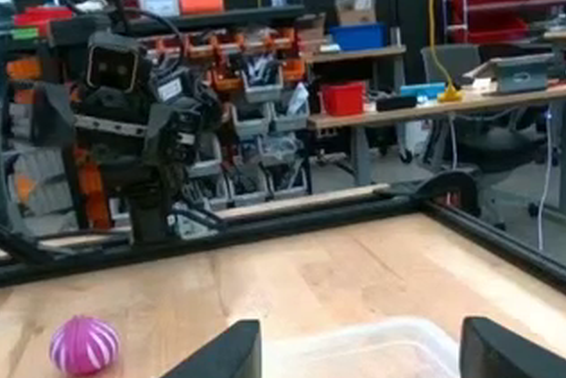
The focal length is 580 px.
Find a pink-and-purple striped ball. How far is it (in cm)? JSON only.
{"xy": [83, 344], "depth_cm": 47.5}
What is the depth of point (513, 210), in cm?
349.0
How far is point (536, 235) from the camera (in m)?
3.102
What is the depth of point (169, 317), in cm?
57.6
